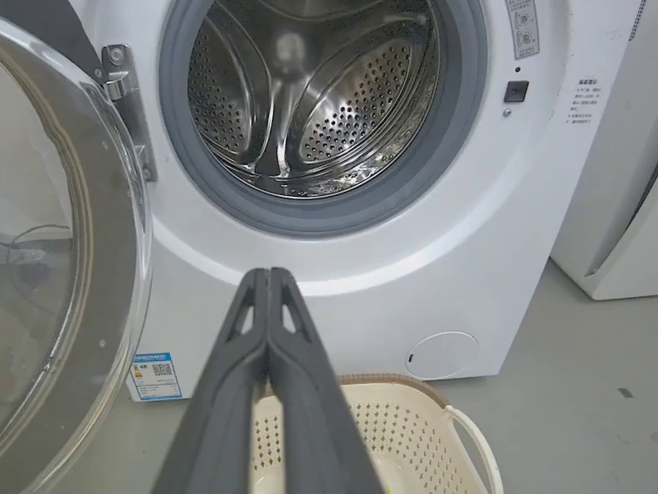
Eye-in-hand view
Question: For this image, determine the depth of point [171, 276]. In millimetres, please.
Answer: Close to 490 millimetres.

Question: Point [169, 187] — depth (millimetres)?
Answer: Point [169, 187] sits about 448 millimetres away.

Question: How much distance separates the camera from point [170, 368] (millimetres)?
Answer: Its depth is about 580 millimetres.

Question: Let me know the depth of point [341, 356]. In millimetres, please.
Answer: Depth: 612 millimetres.

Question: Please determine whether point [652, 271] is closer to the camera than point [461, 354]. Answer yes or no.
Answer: no

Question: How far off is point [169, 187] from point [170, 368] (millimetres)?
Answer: Somewhere around 290 millimetres.

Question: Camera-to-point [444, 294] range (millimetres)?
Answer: I'd estimate 576 millimetres.

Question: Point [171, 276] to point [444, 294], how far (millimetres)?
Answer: Roughly 366 millimetres in a straight line.

